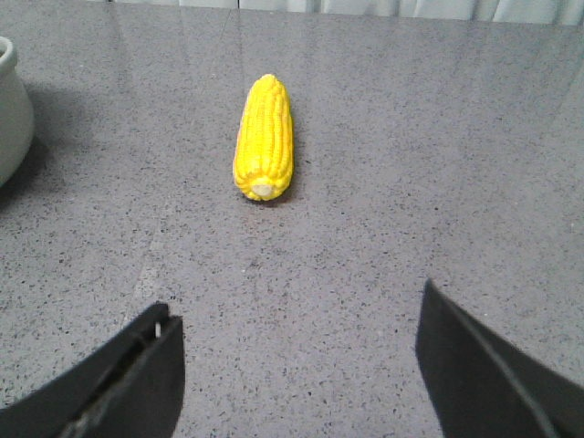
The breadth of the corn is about 5 cm.
